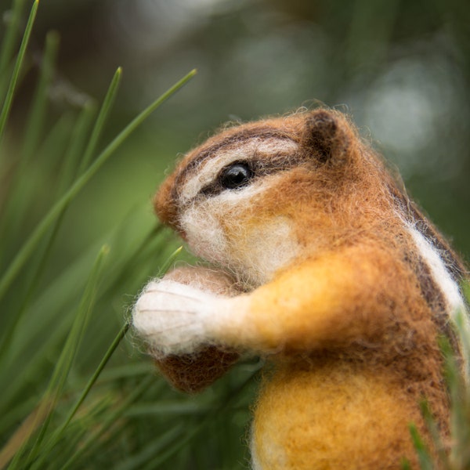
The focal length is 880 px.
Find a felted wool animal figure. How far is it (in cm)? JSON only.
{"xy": [305, 291], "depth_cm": 16.1}
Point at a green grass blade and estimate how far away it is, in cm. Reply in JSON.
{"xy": [63, 363], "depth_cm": 17.6}
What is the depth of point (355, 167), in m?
0.180
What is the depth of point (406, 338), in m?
0.165
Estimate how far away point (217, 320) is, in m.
0.163
